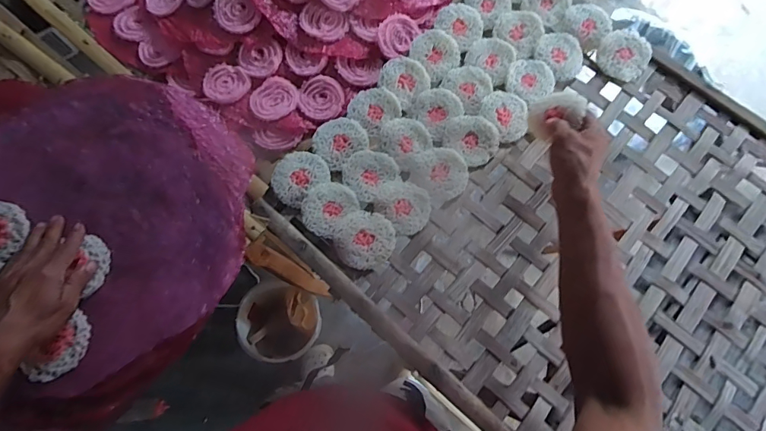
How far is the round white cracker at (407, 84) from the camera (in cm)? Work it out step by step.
Edge pixels: (387, 61), (419, 93)
Real size ≈ 6.8 cm
Size in pixels = √((419 − 387)² + (93 − 61)²) = 45 px
Focal length ≈ 430 px
Depth = focal length × real size / size in pixels = 430 × 6.8 / 45 = 65.0 cm
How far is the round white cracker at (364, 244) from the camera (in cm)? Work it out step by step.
Edge pixels: (332, 240), (396, 240)
Real size ≈ 8.7 cm
Size in pixels = 396 − 332 = 64 px
Depth = focal length × real size / size in pixels = 430 × 8.7 / 64 = 58.5 cm
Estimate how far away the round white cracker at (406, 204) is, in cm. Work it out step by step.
Edge pixels: (374, 207), (431, 207)
Real size ≈ 8.0 cm
Size in pixels = 431 − 374 = 57 px
Depth = focal length × real size / size in pixels = 430 × 8.0 / 57 = 60.4 cm
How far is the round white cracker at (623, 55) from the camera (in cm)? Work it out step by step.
Edge pixels: (600, 43), (647, 66)
Real size ≈ 8.1 cm
Size in pixels = √((647 − 600)² + (66 − 43)²) = 52 px
Depth = focal length × real size / size in pixels = 430 × 8.1 / 52 = 67.0 cm
